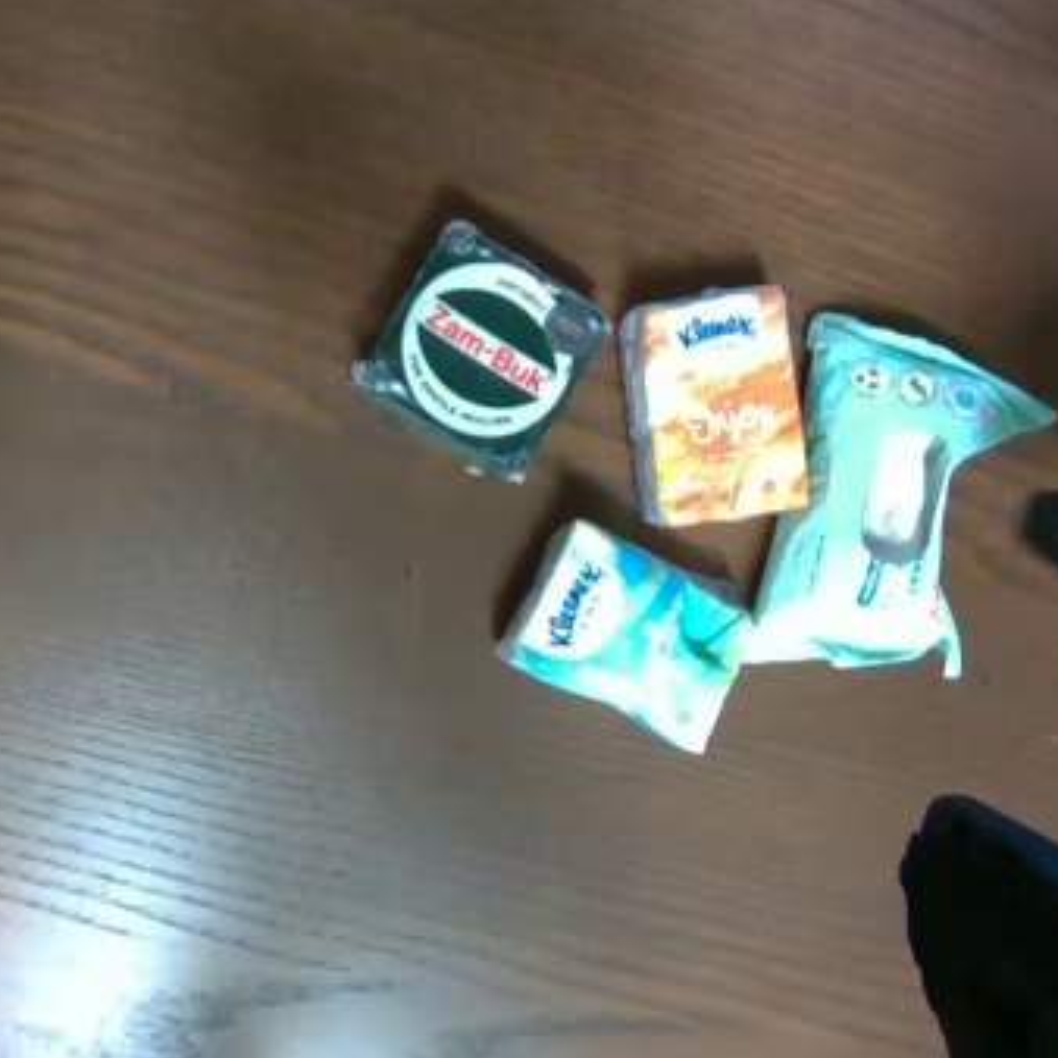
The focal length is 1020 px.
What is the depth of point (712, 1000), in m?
0.363
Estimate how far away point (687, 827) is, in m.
0.361
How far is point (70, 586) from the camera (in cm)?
33.1
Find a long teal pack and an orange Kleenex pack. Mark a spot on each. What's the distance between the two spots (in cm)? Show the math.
Long teal pack: pixel (912, 408), depth ≈ 33.5 cm
Orange Kleenex pack: pixel (708, 374), depth ≈ 32.8 cm
Offset across the image ≈ 7.1 cm
Depth offset = 33.5 - 32.8 = 0.7 cm
Straight-line distance = √(offset across the image² + depth offset²) = √(7.1² + 0.7²) = 7.1 cm
